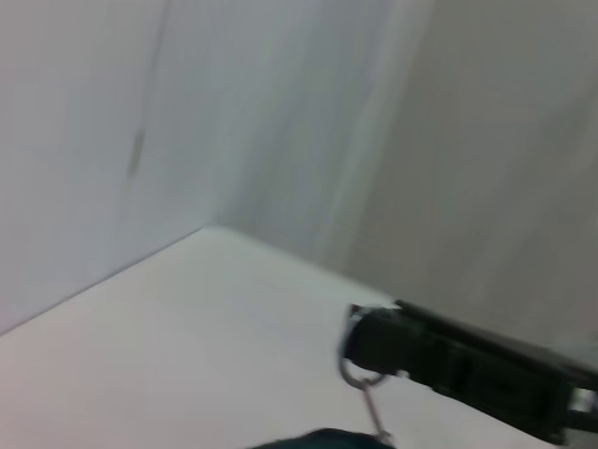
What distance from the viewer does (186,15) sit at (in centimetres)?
59.6

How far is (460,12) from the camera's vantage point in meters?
1.374

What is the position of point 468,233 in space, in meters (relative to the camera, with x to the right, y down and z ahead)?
(0.338, 0.018, 1.493)

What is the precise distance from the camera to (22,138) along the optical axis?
0.479 metres

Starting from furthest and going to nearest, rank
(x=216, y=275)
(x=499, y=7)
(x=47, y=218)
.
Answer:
1. (x=499, y=7)
2. (x=216, y=275)
3. (x=47, y=218)

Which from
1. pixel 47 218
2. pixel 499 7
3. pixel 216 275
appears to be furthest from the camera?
pixel 499 7

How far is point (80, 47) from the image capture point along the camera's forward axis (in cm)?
49.2

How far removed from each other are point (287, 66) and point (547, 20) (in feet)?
2.319

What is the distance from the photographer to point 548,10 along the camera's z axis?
133.6 cm

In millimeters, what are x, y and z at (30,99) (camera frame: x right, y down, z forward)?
(-169, -78, 469)

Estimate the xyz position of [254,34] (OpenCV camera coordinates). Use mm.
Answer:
(-43, -184, 723)

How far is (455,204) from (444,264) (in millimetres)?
130

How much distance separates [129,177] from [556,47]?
0.987m

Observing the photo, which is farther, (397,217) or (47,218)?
(397,217)

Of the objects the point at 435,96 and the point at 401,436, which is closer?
the point at 401,436

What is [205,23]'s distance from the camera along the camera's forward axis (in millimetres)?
629

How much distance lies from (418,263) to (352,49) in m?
0.633

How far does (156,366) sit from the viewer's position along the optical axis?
0.568 metres

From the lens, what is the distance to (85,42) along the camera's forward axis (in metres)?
0.494

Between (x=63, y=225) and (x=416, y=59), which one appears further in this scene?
(x=416, y=59)

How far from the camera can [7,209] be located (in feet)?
1.625

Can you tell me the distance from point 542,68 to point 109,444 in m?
1.134

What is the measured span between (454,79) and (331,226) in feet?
1.222
